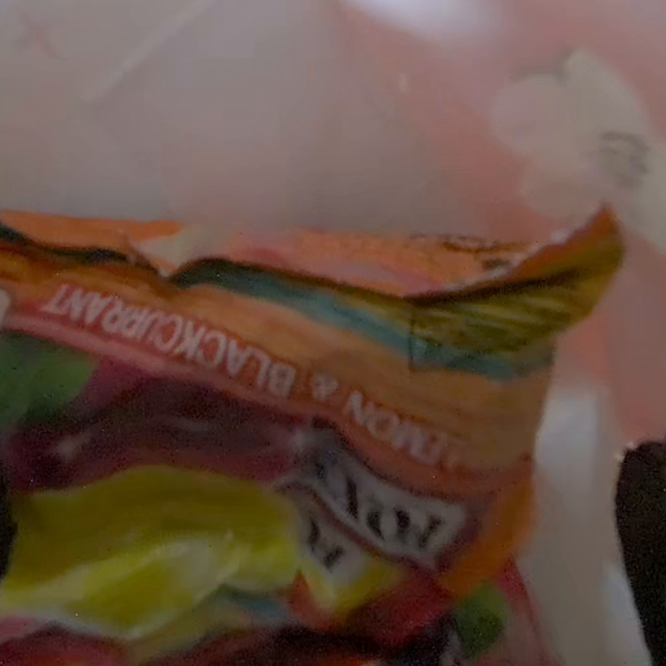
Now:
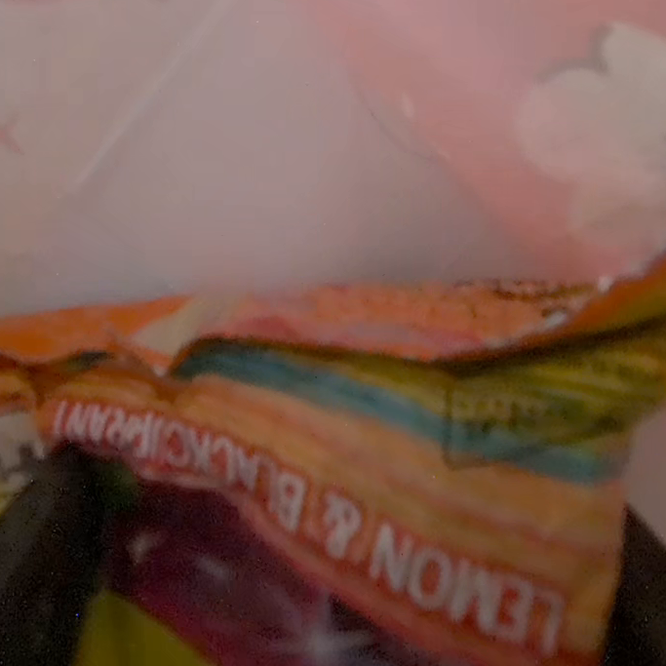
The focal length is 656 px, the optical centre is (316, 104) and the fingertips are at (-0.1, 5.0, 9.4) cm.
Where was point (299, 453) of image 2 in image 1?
[290, 349]
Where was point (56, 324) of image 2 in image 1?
[72, 222]
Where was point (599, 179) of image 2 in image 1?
[545, 161]
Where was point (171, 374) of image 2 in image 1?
[173, 279]
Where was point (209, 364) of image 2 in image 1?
[210, 277]
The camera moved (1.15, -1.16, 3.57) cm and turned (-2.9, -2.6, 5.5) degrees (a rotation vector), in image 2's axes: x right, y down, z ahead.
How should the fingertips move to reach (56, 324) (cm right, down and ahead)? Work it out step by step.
In image 1: (72, 222)
Lens distortion: small
With the camera's turn undone = (72, 222) rotated by (2.9, 2.6, -5.5) degrees = (118, 207)
Shift in y = 207 - 324 = -117 px
Pixels from centre = 207 - 104 = 103 px
Depth = (focal length * move down - pixels from centre * move ahead) / shift = (656 * (-1.16) - 103 * 3.57) / (-117) = (-760.96 - 367.71) / (-117) = -1128.67 / (-117) = 9.6 cm
Right of the camera ~ -3.8 cm
Down from the camera ~ 3.0 cm
From the fingertips = (right, down, depth) - fingertips = (-3.8, 3.0, 9.6) - (-0.1, 5.0, 9.4) = (-3.7, -2.0, 0.2) cm
Would closing now pinch that exact spot? maybe
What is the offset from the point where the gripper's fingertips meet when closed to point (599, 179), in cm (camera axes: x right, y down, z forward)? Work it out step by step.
In image 1: (545, 161)
Lens distortion: small
With the camera's turn undone = (545, 161) rotated by (2.9, 2.6, -5.5) degrees = (581, 104)
Shift in y = 104 - 179 = -75 px
Pixels from centre = 104 - 104 = 0 px
Depth = (focal length * move down - pixels from centre * move ahead) / shift = (656 * (-1.16) - 0 * 3.57) / (-75) = (-760.96 - 0) / (-75) = -760.96 / (-75) = 10.1 cm
Right of the camera = (x - centre x) * depth / focal length = (599 - 316) * 10.1 / 656 = 4.4 cm
Down from the camera = (y - centre y) * depth / focal length = (179 - 104) * 10.1 / 656 = 1.2 cm
From the fingertips = (right, down, depth) - fingertips = (4.4, 1.2, 10.1) - (-0.1, 5.0, 9.4) = (4.5, -3.8, 0.7) cm
Would closing now pinch that exact spot? no
